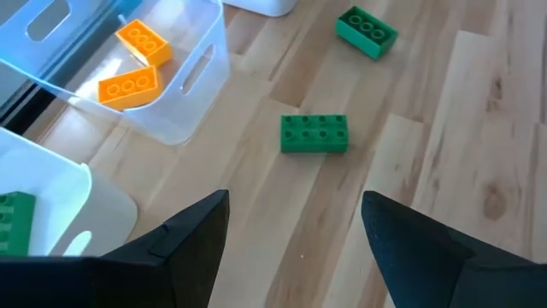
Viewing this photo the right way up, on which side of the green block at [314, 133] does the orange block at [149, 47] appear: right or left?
left
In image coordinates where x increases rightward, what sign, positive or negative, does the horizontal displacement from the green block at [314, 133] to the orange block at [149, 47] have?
negative
